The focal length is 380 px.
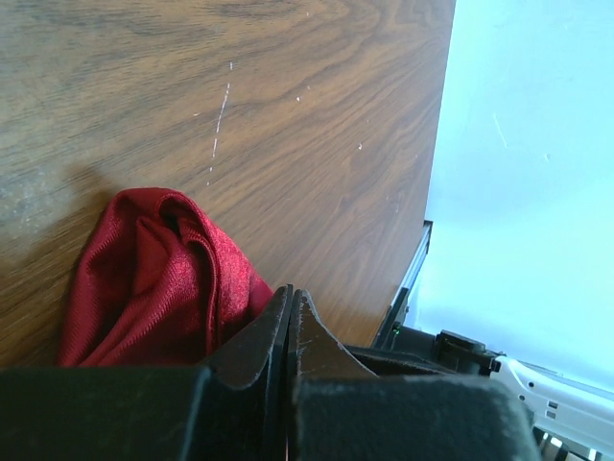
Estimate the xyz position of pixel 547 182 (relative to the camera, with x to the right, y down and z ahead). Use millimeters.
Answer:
(390, -84, 618)

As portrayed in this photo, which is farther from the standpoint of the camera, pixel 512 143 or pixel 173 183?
pixel 512 143

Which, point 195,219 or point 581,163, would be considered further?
point 581,163

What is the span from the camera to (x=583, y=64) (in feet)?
1.720

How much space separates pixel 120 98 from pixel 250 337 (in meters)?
0.071

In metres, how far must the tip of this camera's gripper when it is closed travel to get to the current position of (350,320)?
0.226

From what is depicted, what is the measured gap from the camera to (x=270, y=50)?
15.2 centimetres

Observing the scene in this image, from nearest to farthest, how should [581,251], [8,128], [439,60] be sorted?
[8,128] → [439,60] → [581,251]

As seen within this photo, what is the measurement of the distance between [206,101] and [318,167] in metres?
0.100

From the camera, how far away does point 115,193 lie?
102 millimetres

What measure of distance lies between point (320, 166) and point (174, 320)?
0.140 metres

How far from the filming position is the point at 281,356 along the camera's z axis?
8.5 cm

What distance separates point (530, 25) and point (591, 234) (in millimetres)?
354

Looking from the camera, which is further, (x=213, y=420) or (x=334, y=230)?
(x=334, y=230)

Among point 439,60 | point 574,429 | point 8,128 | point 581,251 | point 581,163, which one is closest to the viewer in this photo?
point 8,128

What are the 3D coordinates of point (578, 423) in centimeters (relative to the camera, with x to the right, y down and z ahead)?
(27.6, 19.7, 38.6)

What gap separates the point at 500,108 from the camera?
59.4 cm

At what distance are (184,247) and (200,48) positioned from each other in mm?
64

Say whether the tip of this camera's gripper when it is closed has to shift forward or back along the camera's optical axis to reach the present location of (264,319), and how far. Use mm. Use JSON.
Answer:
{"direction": "back", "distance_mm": 41}

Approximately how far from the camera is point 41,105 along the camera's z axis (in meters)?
0.081

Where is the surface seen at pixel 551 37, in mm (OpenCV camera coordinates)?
(338, -278, 526)

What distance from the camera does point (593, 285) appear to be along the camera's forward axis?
66.3 cm

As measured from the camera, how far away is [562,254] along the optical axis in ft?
2.178

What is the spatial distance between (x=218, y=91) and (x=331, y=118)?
0.103m

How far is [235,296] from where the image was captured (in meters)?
0.118

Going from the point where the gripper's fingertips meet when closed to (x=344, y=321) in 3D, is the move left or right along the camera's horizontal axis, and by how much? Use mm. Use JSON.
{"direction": "right", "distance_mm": 37}

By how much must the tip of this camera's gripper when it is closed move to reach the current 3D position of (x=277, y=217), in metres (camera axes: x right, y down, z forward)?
(-0.010, -0.032, 0.039)
